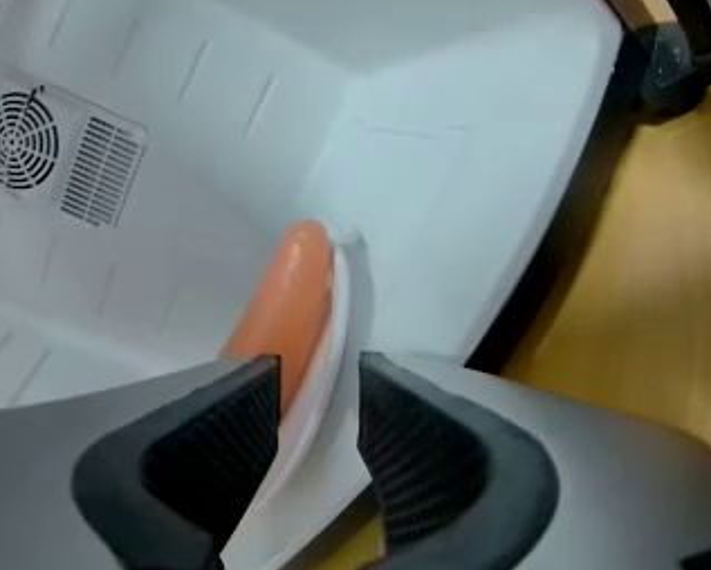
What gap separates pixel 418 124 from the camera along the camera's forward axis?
158mm

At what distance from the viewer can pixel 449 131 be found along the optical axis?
0.446 feet

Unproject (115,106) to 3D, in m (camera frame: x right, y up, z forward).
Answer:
(-0.190, 0.131, 0.200)

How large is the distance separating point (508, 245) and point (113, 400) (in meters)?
0.119

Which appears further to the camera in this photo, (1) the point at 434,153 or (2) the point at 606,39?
(1) the point at 434,153

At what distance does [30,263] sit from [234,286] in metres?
0.197

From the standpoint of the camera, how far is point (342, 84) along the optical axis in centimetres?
24.8

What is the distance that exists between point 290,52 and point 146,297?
0.254 meters

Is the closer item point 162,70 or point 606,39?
point 606,39

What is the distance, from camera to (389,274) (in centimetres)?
15.2

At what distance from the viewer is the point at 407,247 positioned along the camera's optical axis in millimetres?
146

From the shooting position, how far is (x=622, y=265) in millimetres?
119

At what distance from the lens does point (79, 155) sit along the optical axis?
0.685ft

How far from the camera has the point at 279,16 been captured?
18.5cm

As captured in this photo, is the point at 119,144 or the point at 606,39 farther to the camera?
the point at 119,144

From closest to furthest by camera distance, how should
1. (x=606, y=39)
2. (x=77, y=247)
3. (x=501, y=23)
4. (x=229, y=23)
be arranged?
1. (x=606, y=39)
2. (x=501, y=23)
3. (x=229, y=23)
4. (x=77, y=247)

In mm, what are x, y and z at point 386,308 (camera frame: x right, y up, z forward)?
(13, -10, 149)

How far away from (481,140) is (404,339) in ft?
0.273

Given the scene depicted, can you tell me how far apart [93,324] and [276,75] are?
29.2 cm

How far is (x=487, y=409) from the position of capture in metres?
0.082

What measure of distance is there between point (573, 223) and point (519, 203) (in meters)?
0.039

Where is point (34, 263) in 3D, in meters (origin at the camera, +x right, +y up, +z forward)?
(-0.290, 0.000, 0.236)

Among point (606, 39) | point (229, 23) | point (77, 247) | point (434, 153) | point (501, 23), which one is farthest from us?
point (77, 247)
